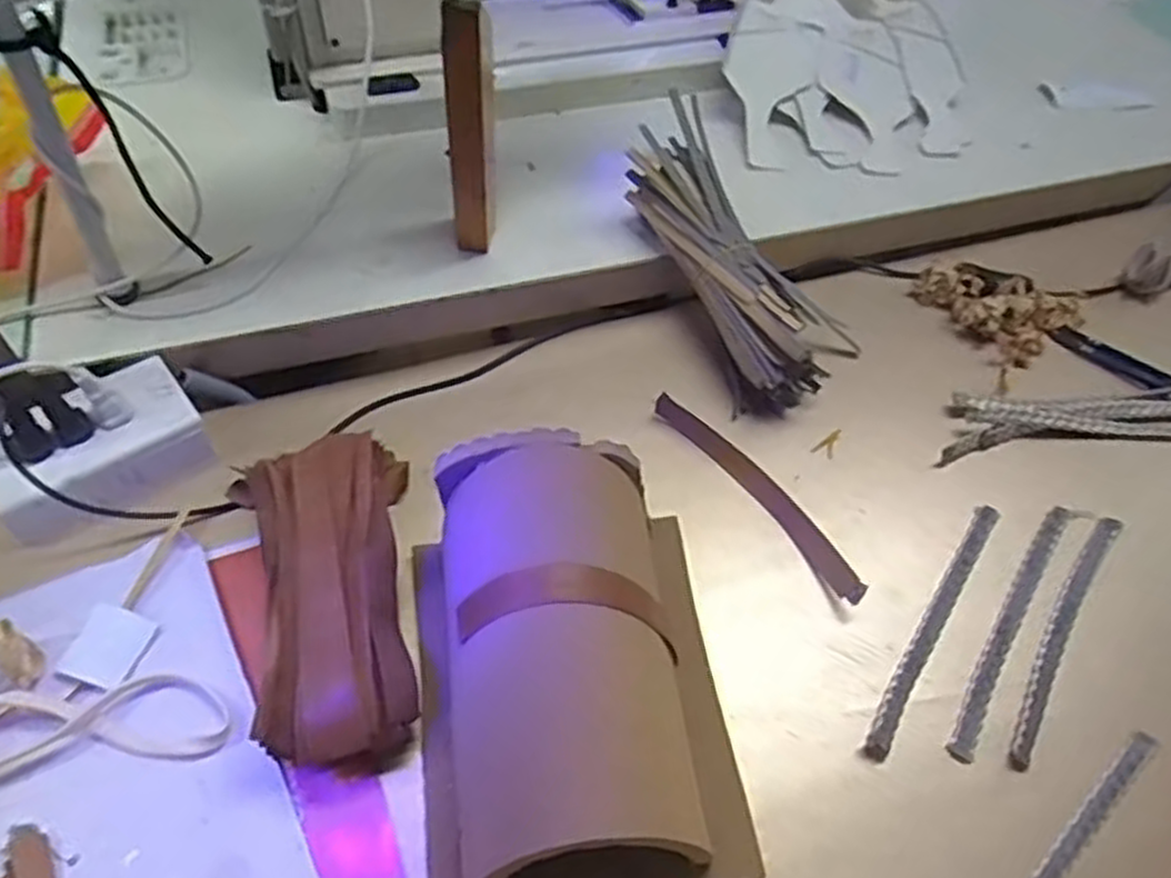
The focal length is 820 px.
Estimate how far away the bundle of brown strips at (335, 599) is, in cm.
46.1
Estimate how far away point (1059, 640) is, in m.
0.489
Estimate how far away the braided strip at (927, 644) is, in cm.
49.2
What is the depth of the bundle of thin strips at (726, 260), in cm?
60.8
